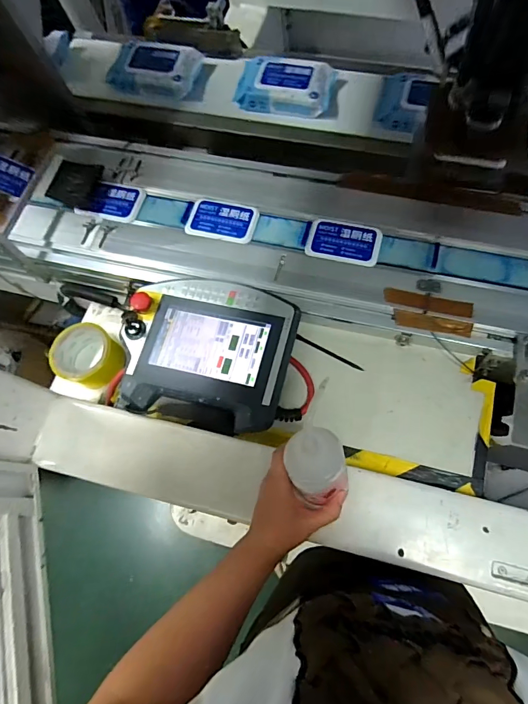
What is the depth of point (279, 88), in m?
0.746
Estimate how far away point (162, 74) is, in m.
0.775
